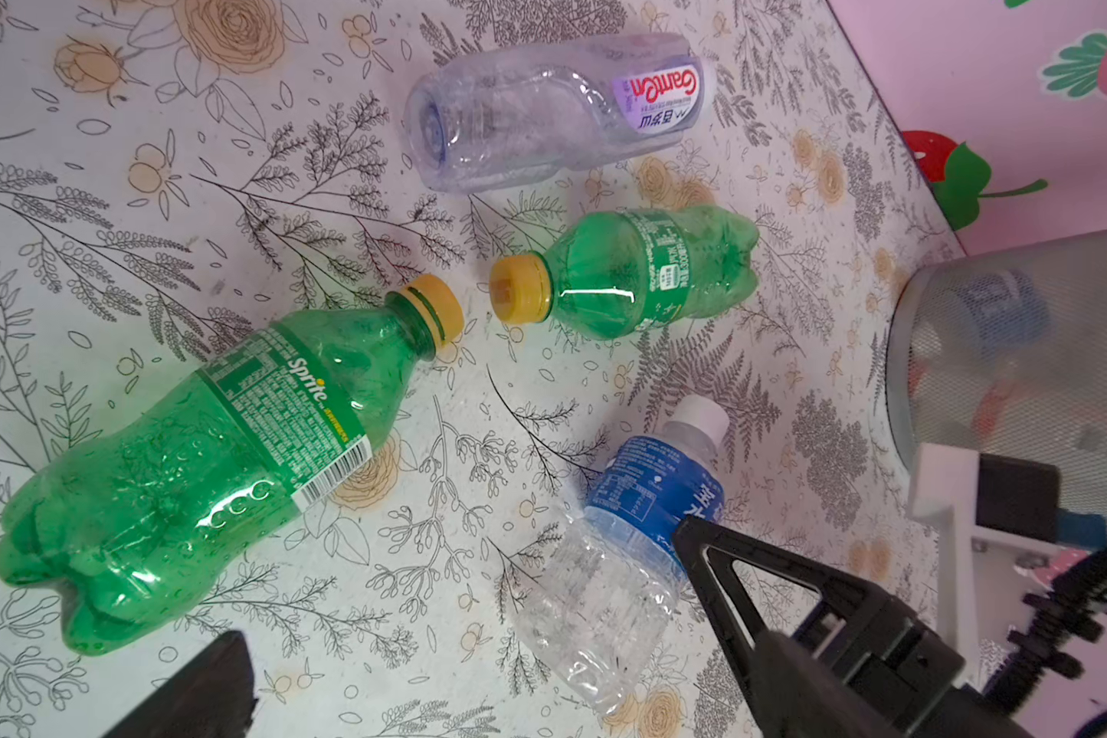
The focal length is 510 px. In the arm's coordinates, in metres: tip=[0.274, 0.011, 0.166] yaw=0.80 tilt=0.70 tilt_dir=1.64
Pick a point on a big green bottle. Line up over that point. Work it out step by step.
Big green bottle: at (206, 473)
Spot straight below the gripper: (326, 499)
Offset right in the image ≈ -0.047 m
Offset up in the image ≈ 0.023 m
Image right, in the arm's axes = (cos(yaw), sin(yaw)) = (cos(0.80), sin(0.80)) = (0.697, 0.717)
Image up, in the arm's axes = (-sin(yaw), cos(yaw)) = (-0.717, 0.697)
Move = offset right · image right + offset up · image up = -0.047 · (0.697, 0.717) + 0.023 · (-0.717, 0.697) = (-0.049, -0.018) m
Target = tip + move = (0.274, 0.011) + (-0.049, -0.018) = (0.225, -0.007) m
Distance to move = √((-0.049)² + (-0.018)²) = 0.052 m
Lined up to begin with (within 0.02 m)? 0.052 ≥ 0.02, so no
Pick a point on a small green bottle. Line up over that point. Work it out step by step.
Small green bottle: at (645, 273)
Spot straight below the gripper: (326, 499)
Offset right in the image ≈ 0.134 m
Offset up in the image ≈ 0.098 m
Image right, in the arm's axes = (cos(yaw), sin(yaw)) = (cos(0.80), sin(0.80)) = (0.697, 0.717)
Image up, in the arm's axes = (-sin(yaw), cos(yaw)) = (-0.717, 0.697)
Move = offset right · image right + offset up · image up = 0.134 · (0.697, 0.717) + 0.098 · (-0.717, 0.697) = (0.023, 0.164) m
Target = tip + move = (0.274, 0.011) + (0.023, 0.164) = (0.297, 0.175) m
Distance to move = √(0.023² + 0.164²) = 0.166 m
Lined up to begin with (within 0.02 m)? 0.166 ≥ 0.02, so no
